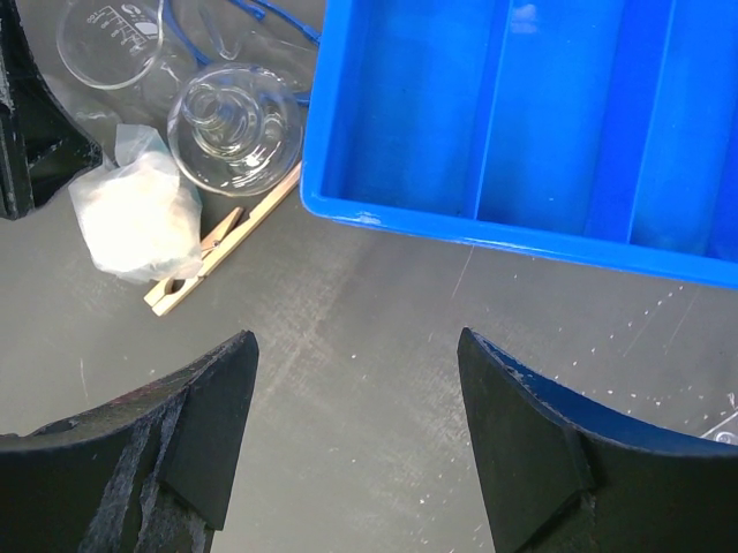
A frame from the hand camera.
Please report the left/right offset of the wad located at (138, 219) from the gripper. Report lengths in cm. Answer in JSON. Count left as positive.
=> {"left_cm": 13.5}
Along the tool's pointing axis, how far past the tip is the wad located at (138, 219)? Report lengths in cm. Answer in JSON.
=> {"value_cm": 12.3}
Should the TCP slide left or right to align with the thin wooden stick located at (225, 248)? Answer in JSON.
=> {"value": "left"}
